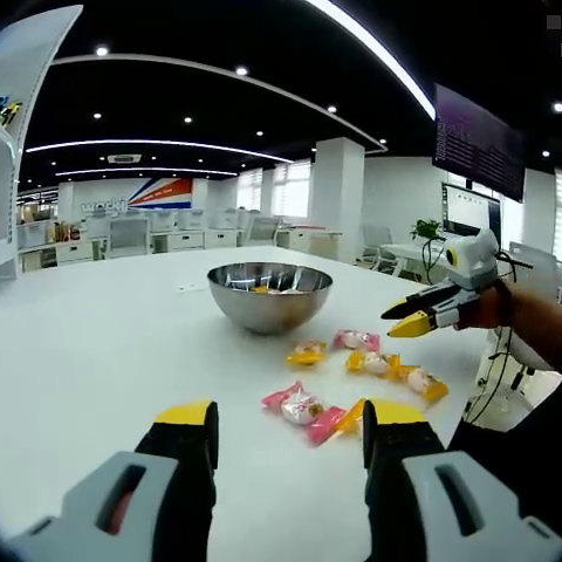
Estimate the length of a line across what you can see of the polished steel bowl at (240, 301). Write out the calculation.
True size ≈ 15.5 cm
Edges: (214, 298), (326, 298)
Size in pixels = 326 − 214 = 112 px
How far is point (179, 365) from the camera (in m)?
0.280
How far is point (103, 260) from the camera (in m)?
0.833
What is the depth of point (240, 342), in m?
0.355
